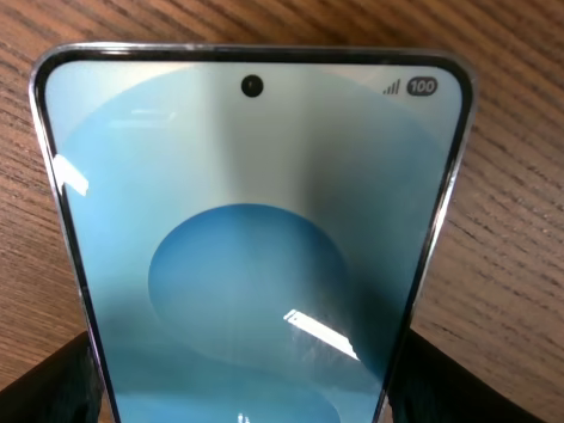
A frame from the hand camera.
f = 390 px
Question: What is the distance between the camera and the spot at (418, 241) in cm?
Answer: 7.8

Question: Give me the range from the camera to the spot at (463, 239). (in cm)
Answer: 8.7

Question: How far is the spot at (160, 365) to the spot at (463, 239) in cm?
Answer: 7.3

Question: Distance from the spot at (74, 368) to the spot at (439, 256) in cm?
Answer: 8.3

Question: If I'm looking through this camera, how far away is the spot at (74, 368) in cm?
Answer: 7.8

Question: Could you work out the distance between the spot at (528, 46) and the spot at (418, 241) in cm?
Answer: 3.8

